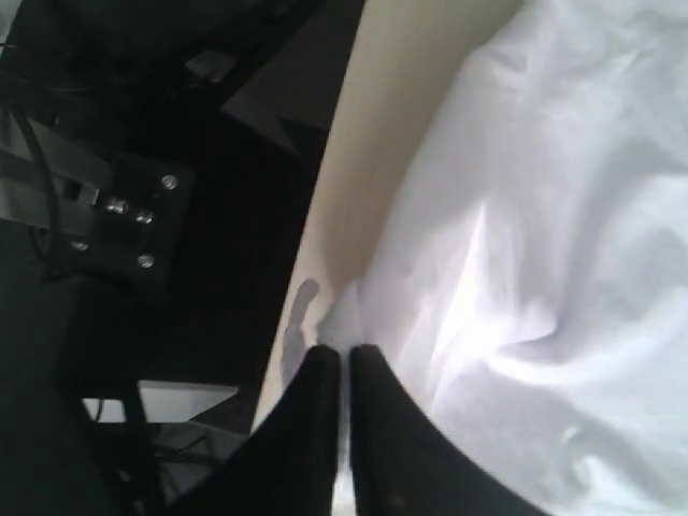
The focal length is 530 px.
- which nearer the spot at pixel (552,426) vs the spot at pixel (305,105): The spot at pixel (552,426).
- the shirt @ (538,270) z-depth: 12.3 inches.
- 3D distance between the spot at pixel (500,91) and the shirt @ (538,270): 4.2 inches.
- farther from camera (the spot at pixel (310,86) vs the spot at pixel (628,227)): The spot at pixel (310,86).
- line length the spot at pixel (366,254) to the spot at pixel (305,105): 4.7 inches.
- the spot at pixel (366,254) observed depth: 13.8 inches.
- the spot at pixel (628,227) / the spot at pixel (333,169) distance: 7.1 inches.
